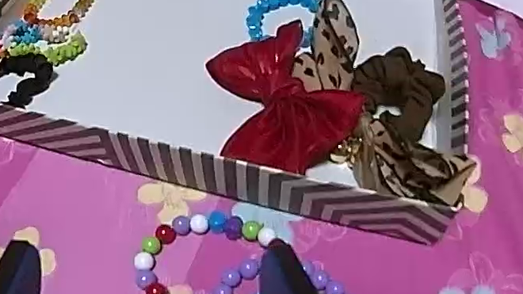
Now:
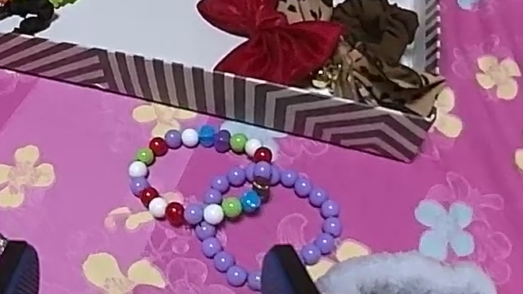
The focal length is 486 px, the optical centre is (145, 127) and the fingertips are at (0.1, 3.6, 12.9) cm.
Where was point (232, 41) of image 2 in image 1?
[245, 109]
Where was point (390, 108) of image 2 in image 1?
[415, 196]
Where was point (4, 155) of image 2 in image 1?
[2, 237]
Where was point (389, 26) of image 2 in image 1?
[413, 92]
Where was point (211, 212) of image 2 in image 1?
out of view
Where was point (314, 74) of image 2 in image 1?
[332, 150]
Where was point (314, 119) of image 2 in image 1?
[332, 206]
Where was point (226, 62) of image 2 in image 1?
[237, 139]
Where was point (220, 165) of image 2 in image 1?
[231, 255]
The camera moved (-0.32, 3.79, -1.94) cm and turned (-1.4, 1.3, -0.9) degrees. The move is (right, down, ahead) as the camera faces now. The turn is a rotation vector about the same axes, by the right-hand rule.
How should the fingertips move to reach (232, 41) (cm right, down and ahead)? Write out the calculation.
Same point in image 1: (245, 109)
Lens distortion: small
Corrected for the turn = (245, 109) rotated by (1.4, -1.3, 0.9) degrees = (234, 99)
Disparity in y = 99 − 41 = 58 px
Pixels from centre = 99 − 127 = -28 px
Depth = (focal length × move down − pixels from centre × move ahead) / disparity = (486 × 3.79 − (-28) × (-1.94)) / 58 = (1841.94 − 54.32) / 58 = 1787.62 / 58 = 30.8 cm
Right of the camera ≈ 5.7 cm
Down from the camera ≈ -5.6 cm
From the fingertips = (right, down, depth) − fingertips = (5.7, -5.6, 30.8) − (0.1, 3.6, 12.9) = (5.6, -9.2, 17.9) cm
Would closing now pinch that exact spot? no
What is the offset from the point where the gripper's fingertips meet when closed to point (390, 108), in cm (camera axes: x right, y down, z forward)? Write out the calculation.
Same point in image 1: (415, 196)
Lens distortion: too large to triangulate
Estimated depth ≈ 22.6 cm
Right of the camera ≈ 12.5 cm
Down from the camera ≈ -1.0 cm
From the fingertips = (right, down, depth) − fingertips = (12.5, -1.0, 22.6) − (0.1, 3.6, 12.9) = (12.4, -4.6, 9.7) cm
Would closing now pinch that exact spot? no
